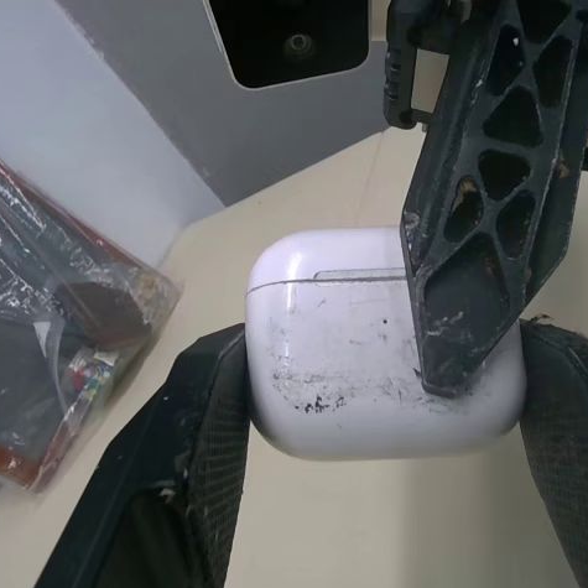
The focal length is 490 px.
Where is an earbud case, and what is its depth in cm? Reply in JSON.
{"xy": [337, 393], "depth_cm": 8.2}
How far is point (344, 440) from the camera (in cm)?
8.3
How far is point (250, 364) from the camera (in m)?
0.087
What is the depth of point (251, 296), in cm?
9.1
